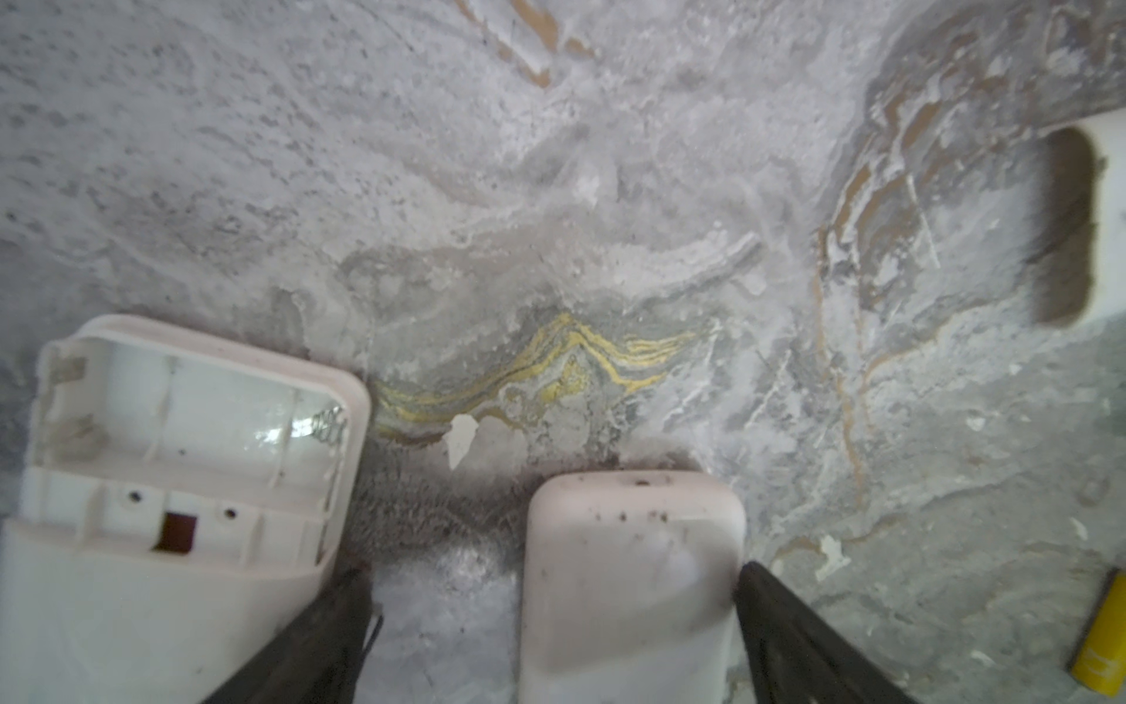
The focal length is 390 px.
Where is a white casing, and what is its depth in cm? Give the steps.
Location: (635, 538)
Endpoints: (523, 584), (732, 593)
Span in the image = sqrt((732 - 523)^2 + (593 - 584)^2) = 209 px
Real span: about 5.0 cm
Depth = focal length * real span / span in the image = 390 * 5.0 / 209 = 9.3 cm
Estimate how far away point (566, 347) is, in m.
0.097
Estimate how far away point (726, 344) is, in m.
0.104
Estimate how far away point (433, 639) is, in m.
0.103
